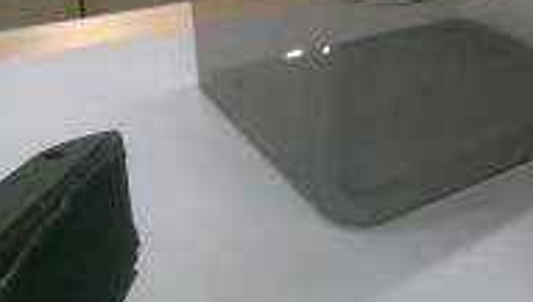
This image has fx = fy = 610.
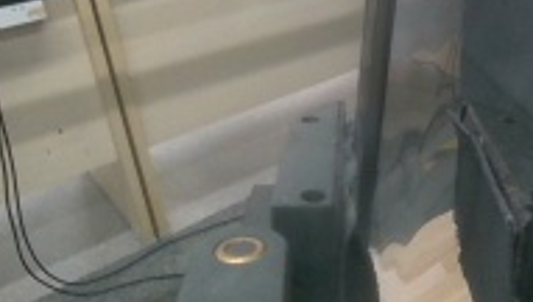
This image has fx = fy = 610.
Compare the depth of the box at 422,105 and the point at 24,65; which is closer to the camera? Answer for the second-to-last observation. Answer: box at 422,105
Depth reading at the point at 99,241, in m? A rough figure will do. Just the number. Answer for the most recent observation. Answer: 1.54
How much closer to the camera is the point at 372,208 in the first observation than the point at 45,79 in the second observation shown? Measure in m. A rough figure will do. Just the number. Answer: 0.98
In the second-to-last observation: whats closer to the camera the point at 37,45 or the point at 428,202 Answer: point at 428,202
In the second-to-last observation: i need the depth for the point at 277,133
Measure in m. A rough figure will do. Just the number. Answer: 0.28
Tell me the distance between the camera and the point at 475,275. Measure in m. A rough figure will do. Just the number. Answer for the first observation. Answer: 0.23
